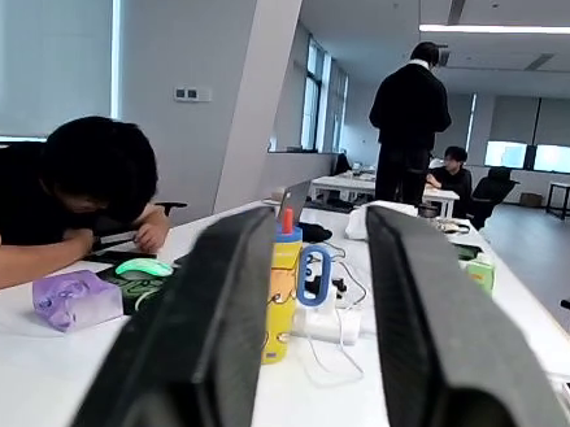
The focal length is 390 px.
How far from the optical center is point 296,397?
21.36 inches

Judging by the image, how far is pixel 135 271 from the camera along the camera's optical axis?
3.045ft

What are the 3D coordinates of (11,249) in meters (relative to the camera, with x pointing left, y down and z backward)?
(0.568, 0.075, -0.858)

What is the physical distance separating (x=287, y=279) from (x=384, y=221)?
53.1cm

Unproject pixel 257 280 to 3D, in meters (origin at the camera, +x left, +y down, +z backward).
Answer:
(0.006, 0.014, -0.083)

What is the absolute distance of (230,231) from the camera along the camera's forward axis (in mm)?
79

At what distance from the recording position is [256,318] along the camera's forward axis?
0.081 metres

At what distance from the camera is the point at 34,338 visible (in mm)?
659

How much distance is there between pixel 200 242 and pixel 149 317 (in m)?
0.017

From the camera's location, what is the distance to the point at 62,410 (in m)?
0.495

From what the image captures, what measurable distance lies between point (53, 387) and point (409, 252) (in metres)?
0.608

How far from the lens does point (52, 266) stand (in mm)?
924

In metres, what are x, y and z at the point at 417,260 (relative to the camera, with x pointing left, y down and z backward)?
(-0.023, 0.008, -0.068)

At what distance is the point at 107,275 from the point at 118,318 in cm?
19.0

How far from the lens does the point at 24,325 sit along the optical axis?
0.696 meters

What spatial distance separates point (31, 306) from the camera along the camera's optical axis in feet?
2.514
